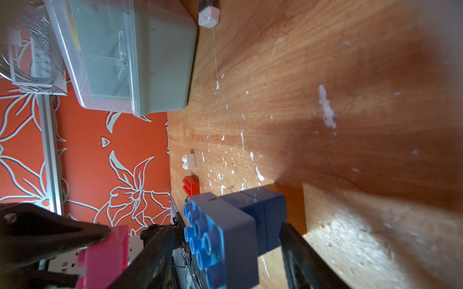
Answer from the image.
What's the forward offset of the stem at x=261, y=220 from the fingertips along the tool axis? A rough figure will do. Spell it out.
one centimetre
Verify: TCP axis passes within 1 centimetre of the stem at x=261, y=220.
no
